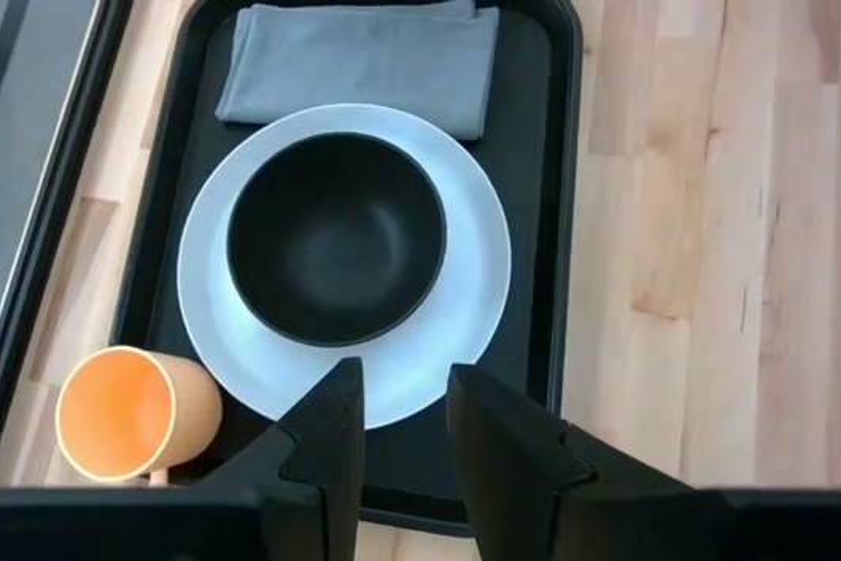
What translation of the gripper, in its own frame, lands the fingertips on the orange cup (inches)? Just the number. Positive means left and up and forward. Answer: +7.0, -6.5, +9.5
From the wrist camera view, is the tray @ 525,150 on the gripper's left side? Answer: no
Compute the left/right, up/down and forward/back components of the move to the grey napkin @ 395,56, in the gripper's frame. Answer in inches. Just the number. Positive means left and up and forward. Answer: -0.8, +3.7, +15.7
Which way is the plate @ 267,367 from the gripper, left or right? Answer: left
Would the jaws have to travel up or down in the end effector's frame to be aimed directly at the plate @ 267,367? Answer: down
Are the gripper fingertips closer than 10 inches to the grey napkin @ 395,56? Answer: no
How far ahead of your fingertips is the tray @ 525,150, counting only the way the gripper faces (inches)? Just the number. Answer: 13.3
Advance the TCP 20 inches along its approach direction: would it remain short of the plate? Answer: no
